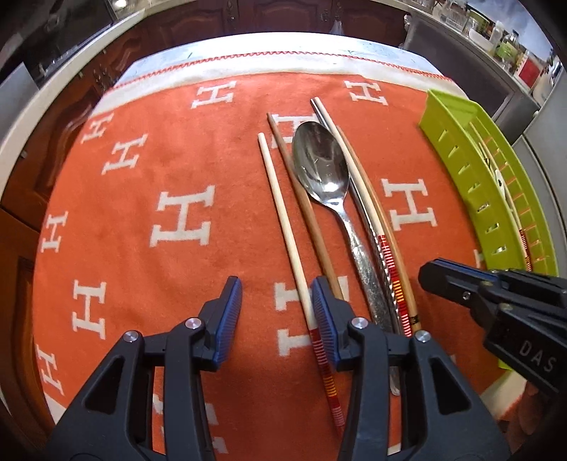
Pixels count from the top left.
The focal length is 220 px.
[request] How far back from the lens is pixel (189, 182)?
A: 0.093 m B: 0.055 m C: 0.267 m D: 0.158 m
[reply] D
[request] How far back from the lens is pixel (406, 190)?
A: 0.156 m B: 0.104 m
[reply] A
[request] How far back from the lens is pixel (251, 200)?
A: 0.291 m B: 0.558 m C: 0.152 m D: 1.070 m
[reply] C
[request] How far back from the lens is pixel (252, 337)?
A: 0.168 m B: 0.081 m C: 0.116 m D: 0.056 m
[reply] C
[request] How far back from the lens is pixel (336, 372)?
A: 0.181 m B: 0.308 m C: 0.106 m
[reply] C
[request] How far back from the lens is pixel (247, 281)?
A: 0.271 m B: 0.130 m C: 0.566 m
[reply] B
